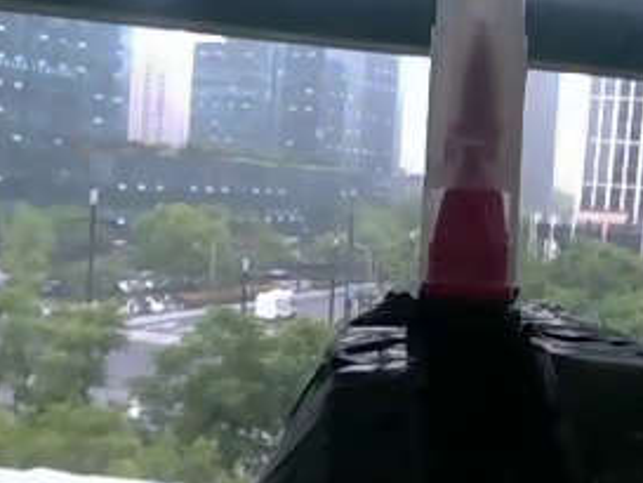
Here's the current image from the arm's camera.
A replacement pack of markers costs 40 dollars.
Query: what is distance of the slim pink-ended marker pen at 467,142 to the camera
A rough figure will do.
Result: About 0.09 m.
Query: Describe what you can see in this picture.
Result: An upright, pen-like object with a red section under a clear cover stands in front of a window, above a dark, shiny black shape. Outside there are green trees, a road with vehicles, lamp posts and tall city buildings.
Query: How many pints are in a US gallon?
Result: 8 pints
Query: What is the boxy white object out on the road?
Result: It looks like a white vehicle, possibly a van.
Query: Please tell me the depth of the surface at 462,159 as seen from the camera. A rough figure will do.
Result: About 0.09 m.
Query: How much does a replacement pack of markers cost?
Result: It costs 40 dollars.
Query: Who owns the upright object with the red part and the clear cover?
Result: I can't tell from the photo who owns it.
